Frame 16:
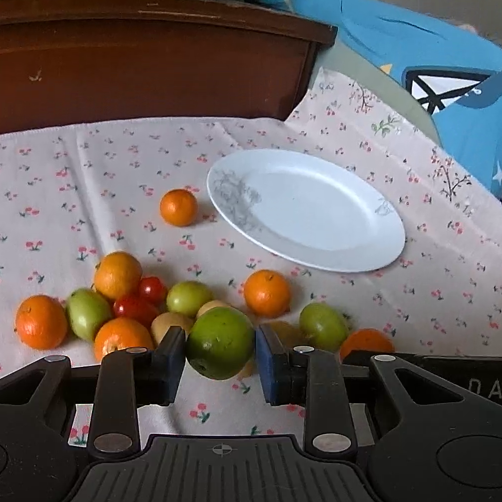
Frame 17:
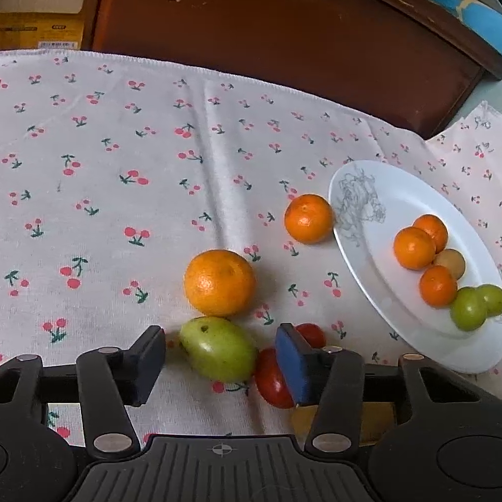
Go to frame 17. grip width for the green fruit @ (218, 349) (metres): 0.034
